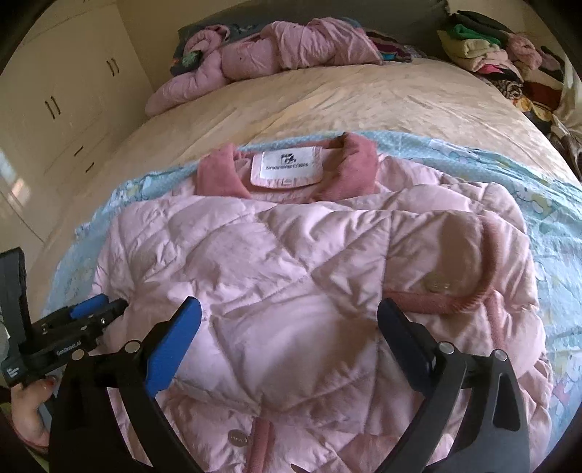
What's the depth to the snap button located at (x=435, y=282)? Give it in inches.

I'd say 4.2 inches.

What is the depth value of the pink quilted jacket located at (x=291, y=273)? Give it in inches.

The camera is 5.2 inches from the pink quilted jacket located at (x=291, y=273).

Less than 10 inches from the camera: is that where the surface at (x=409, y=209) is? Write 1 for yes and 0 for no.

1

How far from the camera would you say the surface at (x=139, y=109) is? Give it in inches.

About 66.8 inches from the camera.

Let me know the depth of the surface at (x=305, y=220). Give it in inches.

The camera is 6.0 inches from the surface at (x=305, y=220).

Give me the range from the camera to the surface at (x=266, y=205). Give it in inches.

Roughly 7.0 inches.

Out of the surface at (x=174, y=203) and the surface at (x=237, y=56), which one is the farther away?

The surface at (x=237, y=56) is deeper.

